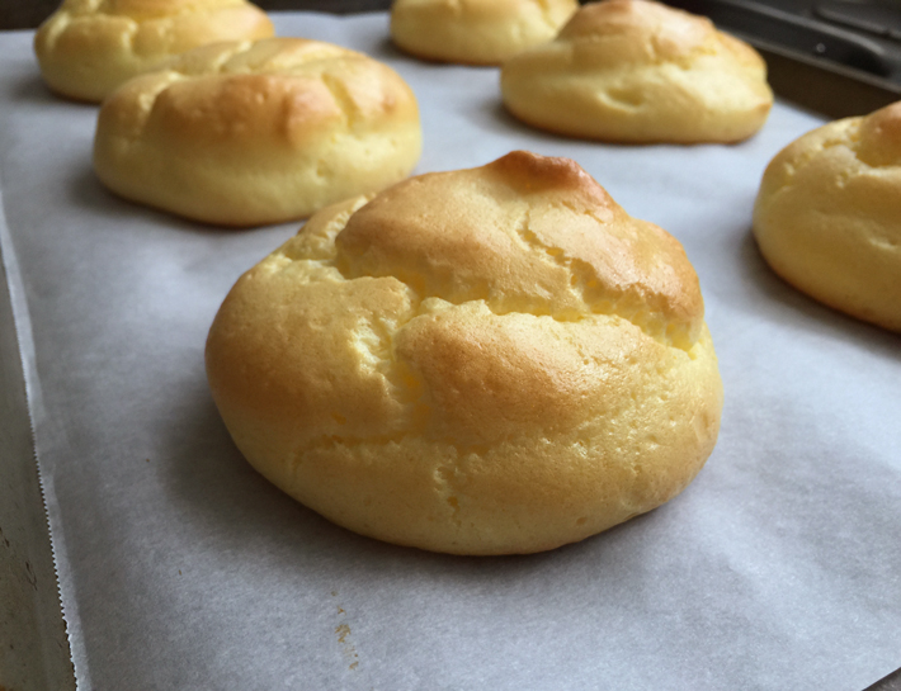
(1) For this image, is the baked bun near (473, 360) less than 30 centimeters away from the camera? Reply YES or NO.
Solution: YES.
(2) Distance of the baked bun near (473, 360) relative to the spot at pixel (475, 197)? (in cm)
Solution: ~4 centimeters.
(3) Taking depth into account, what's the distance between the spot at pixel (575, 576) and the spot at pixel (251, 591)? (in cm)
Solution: ~5 centimeters.
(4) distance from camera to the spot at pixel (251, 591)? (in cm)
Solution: ~18 centimeters.
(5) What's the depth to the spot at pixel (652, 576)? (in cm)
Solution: ~18 centimeters.
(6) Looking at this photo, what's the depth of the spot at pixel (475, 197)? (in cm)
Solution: ~20 centimeters.
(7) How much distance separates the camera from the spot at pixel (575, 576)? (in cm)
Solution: ~18 centimeters.
